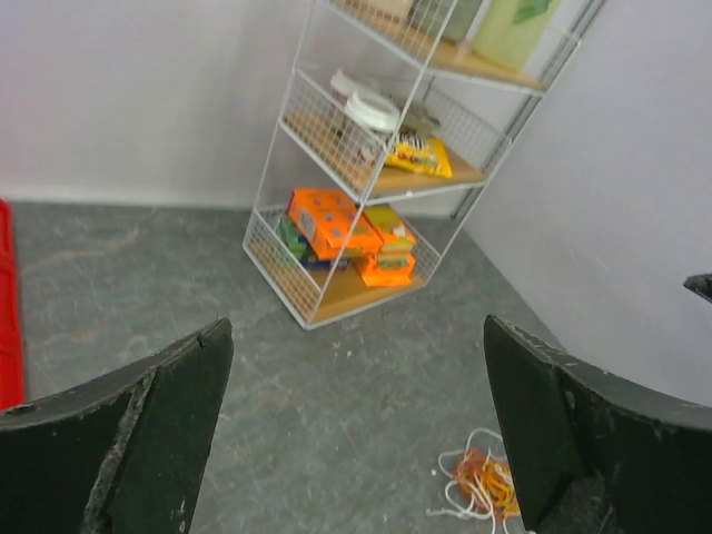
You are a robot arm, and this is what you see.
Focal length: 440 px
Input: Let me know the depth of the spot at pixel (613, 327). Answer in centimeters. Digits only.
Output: 86.2
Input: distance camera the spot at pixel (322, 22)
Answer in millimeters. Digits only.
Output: 687
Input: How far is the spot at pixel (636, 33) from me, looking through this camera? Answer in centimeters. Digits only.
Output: 81.6
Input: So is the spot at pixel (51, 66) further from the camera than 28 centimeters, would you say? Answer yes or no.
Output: yes
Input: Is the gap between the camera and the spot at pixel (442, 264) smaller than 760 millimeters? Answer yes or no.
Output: no
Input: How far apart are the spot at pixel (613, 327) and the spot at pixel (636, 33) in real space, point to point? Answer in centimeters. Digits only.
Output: 56.4
